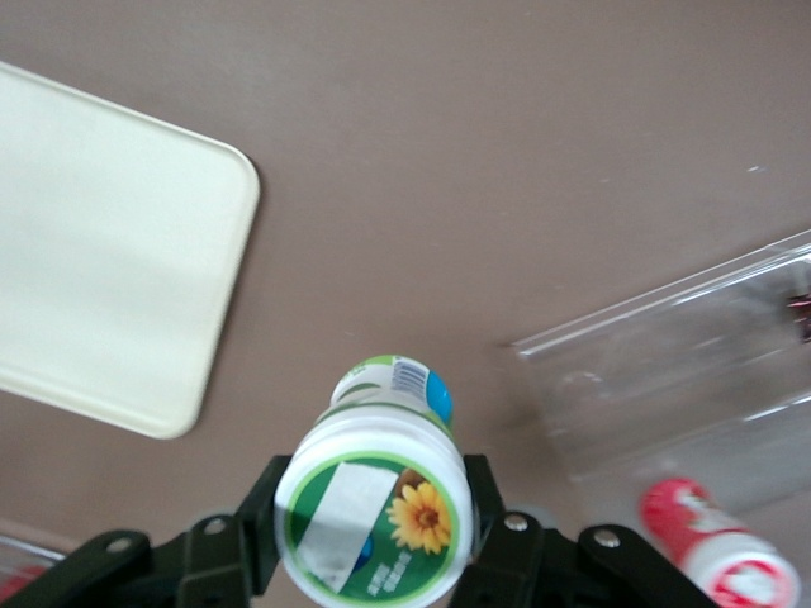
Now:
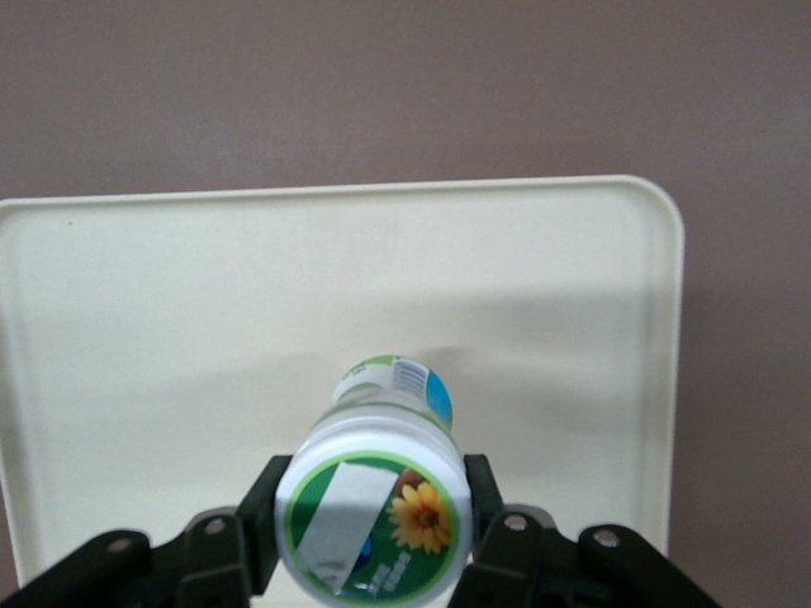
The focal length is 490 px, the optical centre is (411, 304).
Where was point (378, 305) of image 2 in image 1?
[68, 170]
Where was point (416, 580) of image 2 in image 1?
moved
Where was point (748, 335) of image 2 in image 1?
[295, 277]
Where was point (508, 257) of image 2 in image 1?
[159, 171]
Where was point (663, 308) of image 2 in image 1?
[244, 239]
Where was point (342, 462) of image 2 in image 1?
moved
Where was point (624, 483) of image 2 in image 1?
[194, 343]
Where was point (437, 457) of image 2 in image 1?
moved
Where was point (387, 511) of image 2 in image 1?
moved
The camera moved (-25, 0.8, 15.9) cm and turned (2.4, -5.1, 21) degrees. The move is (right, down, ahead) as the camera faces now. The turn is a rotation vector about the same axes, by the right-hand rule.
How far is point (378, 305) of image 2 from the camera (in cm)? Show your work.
Match in image 1: (68, 170)
Lens distortion: small
Without the rotation = (68, 170) rotated by (-2.4, 5.1, -21) degrees = (111, 314)
Parallax in x = 111 - 378 = -267 px
Pixels from centre = 111 - 411 = -300 px
Depth = (focal length × move right - pixels from centre × move ahead) / parallax = (490 × (-25) - (-300) × 15.9) / (-267) = (-12250 - (-4770)) / (-267) = -7480 / (-267) = 28.0 cm
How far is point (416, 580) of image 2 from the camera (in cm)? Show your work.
Match in image 1: it moved, so can't triangulate
Depth by eye ≈ 12.9 cm
